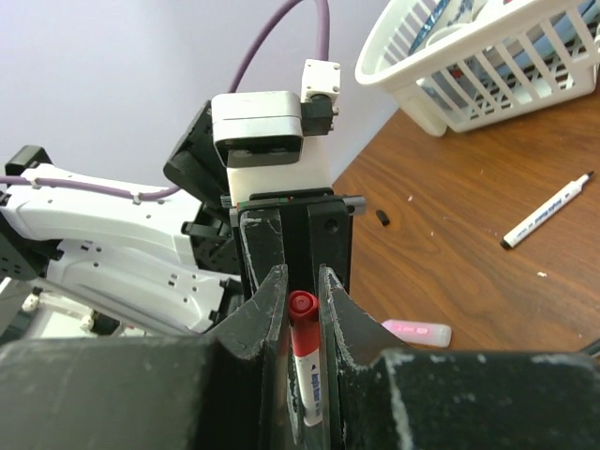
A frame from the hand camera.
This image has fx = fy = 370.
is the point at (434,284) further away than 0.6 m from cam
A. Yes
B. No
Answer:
B
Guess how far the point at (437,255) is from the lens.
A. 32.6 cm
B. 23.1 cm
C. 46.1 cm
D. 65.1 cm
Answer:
C
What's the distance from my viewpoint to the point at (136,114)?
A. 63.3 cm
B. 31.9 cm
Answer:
A
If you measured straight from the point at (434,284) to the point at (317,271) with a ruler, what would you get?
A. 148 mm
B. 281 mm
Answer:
B
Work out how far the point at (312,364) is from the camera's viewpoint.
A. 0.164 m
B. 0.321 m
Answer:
A
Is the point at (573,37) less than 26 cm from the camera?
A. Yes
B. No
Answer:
B
